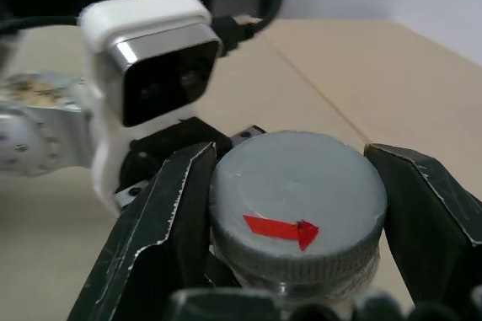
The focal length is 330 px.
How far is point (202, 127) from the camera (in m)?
0.167
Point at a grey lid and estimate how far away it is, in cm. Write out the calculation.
Position in the image: (287, 176)
Edges: (210, 201), (384, 213)
Size in pixels = sqrt((384 - 210)^2 + (213 - 201)^2) = 174 px
Actual size ≈ 4.2 cm
Depth = focal length * actual size / size in pixels = 330 * 4.2 / 174 = 8.0 cm
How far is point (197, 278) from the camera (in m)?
0.072
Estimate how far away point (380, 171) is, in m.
0.091
